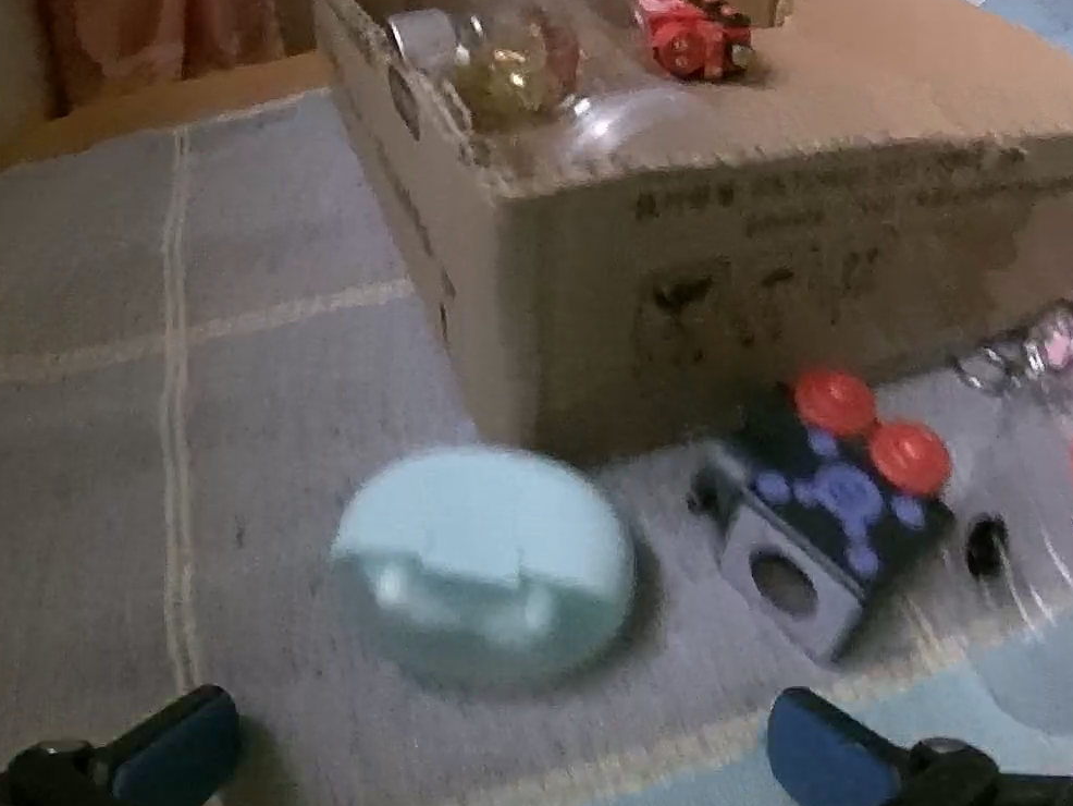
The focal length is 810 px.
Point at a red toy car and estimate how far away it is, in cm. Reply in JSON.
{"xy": [698, 39], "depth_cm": 28.5}
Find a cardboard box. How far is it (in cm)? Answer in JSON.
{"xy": [915, 171], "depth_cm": 14.9}
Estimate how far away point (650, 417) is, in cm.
17.9
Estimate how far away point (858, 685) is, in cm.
15.4
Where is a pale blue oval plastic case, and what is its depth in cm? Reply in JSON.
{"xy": [486, 564], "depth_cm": 14.7}
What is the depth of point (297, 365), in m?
0.208
